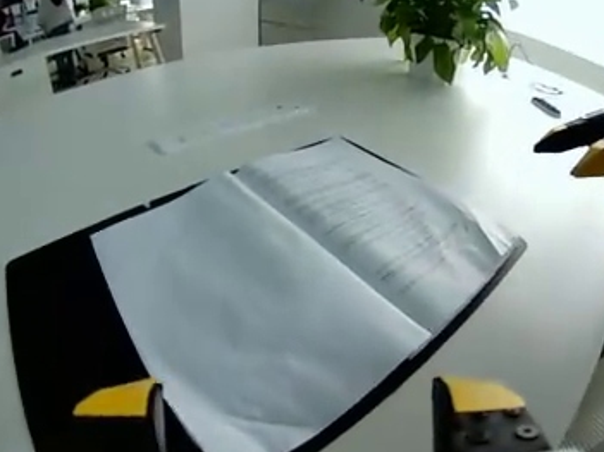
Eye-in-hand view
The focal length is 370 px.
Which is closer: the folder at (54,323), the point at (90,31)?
folder at (54,323)
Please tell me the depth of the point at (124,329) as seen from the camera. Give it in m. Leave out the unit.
0.258
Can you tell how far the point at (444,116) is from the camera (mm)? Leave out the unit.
656
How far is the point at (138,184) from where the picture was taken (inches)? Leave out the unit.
16.7
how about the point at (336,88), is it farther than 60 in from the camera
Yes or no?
No.
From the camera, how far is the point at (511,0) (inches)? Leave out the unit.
27.1
